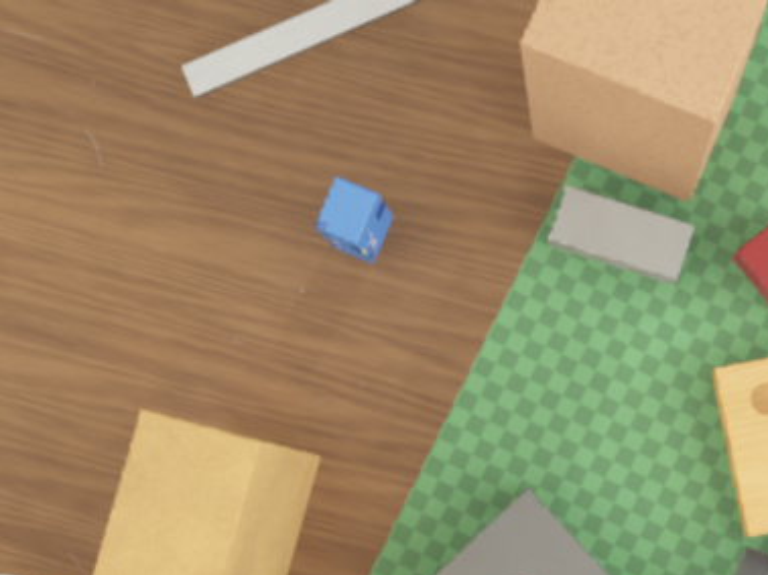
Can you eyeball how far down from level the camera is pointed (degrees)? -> Approx. 80°.
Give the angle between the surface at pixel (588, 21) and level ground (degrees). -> Approx. 0°.
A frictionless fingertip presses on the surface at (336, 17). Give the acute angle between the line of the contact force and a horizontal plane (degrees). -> Approx. 90°.
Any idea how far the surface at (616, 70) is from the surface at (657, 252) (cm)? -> Approx. 16.4 centimeters.
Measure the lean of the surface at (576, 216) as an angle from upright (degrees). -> Approx. 90°.
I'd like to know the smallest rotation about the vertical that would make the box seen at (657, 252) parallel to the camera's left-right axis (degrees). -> Approx. 19°.
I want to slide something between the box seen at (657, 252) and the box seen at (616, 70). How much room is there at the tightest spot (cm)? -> Approx. 1.3 centimeters.
